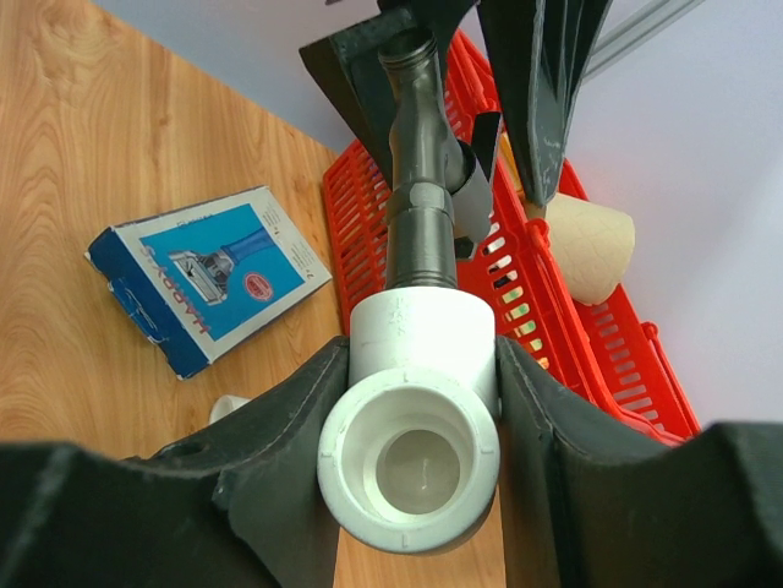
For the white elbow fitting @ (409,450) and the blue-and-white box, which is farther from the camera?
The blue-and-white box.
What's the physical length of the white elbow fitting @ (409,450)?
5.6 cm.
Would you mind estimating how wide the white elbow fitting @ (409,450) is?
3.3 cm.
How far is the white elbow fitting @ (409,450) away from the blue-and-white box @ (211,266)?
34.3 cm.
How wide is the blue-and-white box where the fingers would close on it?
11.1 cm.
